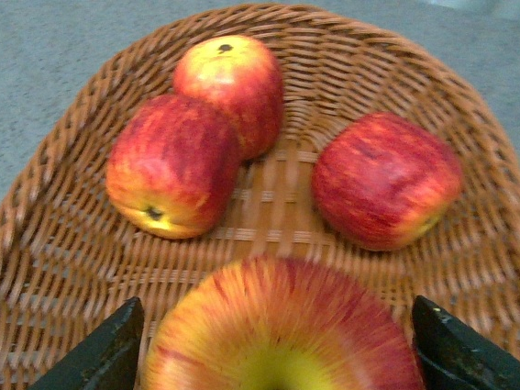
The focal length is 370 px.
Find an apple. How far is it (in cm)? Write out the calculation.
Location: (278, 351)
Edges: (149, 347), (410, 347)
Apparent size = 410 - 149 = 261 px
True size ≈ 6.2 cm
Distance = focal length * true size / apparent size = 370 * 6.2 / 261 = 8.8 cm
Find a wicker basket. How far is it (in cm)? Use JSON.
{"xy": [56, 261], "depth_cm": 17.7}
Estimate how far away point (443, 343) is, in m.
0.08
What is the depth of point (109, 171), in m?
0.18
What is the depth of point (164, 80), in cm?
24.3
